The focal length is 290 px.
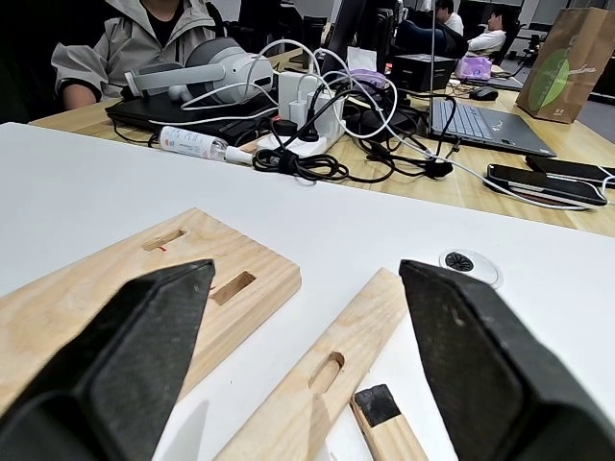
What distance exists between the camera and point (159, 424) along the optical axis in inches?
2.65

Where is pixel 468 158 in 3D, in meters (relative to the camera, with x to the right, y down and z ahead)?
(0.308, -0.168, 0.559)

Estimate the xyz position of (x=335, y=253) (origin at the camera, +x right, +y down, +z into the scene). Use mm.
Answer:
(29, 6, 298)

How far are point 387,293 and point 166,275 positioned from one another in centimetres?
19.2

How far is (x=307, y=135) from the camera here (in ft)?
1.599

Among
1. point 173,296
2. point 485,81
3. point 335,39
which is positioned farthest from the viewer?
point 485,81

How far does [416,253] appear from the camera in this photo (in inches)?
12.08

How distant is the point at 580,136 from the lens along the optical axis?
754 mm

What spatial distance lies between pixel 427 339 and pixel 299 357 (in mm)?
141

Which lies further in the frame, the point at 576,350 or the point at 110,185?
the point at 110,185

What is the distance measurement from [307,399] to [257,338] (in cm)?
6.5

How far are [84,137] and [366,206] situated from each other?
466 millimetres

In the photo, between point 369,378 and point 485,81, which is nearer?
point 369,378

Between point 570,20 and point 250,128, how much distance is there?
0.963 metres

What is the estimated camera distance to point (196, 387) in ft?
0.610

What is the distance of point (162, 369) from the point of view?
0.225 feet

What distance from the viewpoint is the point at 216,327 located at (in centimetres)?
19.2

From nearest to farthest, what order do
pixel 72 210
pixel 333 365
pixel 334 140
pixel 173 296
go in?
pixel 173 296, pixel 333 365, pixel 72 210, pixel 334 140

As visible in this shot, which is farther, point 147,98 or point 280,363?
point 147,98

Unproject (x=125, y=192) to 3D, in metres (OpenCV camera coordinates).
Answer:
(-0.221, -0.066, 0.356)

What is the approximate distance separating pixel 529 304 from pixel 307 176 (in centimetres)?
29.6

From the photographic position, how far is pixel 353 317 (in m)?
0.212

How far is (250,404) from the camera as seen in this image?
0.594 ft
